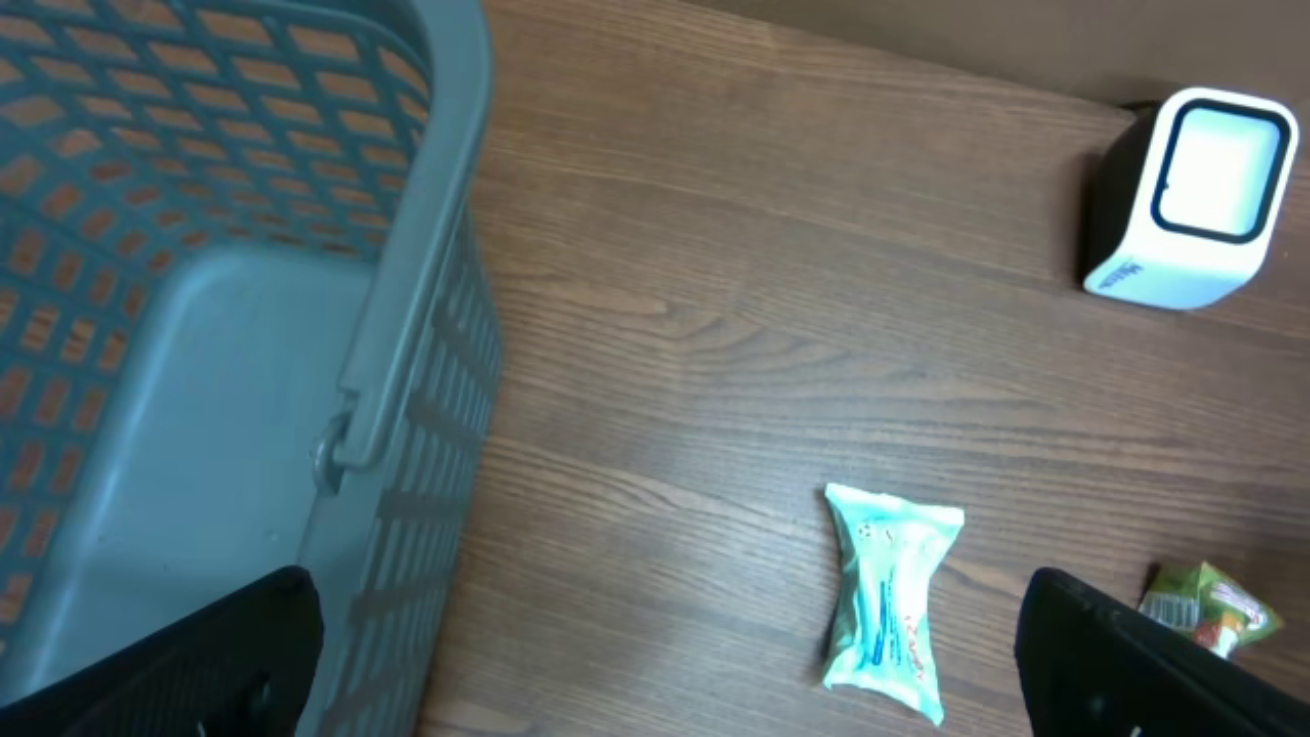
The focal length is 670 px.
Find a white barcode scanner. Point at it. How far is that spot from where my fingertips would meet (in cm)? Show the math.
Where the fingertips would meet: at (652, 606), depth ≈ 9.5 cm
White barcode scanner: at (1190, 185), depth ≈ 42.5 cm
Forward = object depth - fingertip depth = 42.5 - 9.5 = 33.0 cm
Right of the fingertips ≈ 34.5 cm
Down from the fingertips ≈ -15.4 cm
Distance = √(forward² + right² + down²) = √(33.0² + 34.5² + (-15.4)²) = 50.2 cm
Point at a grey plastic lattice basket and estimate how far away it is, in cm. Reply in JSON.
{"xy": [252, 334], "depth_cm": 45.5}
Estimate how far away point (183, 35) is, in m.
0.259
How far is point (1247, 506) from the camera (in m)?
0.448
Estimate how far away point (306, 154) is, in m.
0.330
